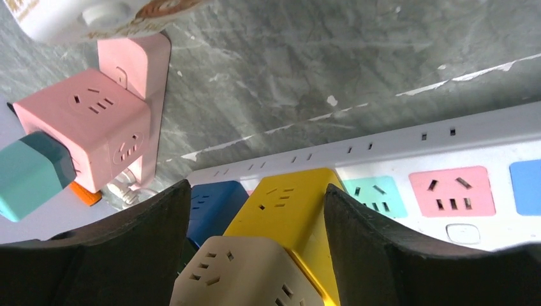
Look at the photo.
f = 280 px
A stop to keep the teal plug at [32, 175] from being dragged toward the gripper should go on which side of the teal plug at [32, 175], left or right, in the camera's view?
right
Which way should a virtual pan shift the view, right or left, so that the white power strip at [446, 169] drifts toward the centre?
right
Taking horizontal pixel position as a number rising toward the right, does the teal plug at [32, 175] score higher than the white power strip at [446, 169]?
no
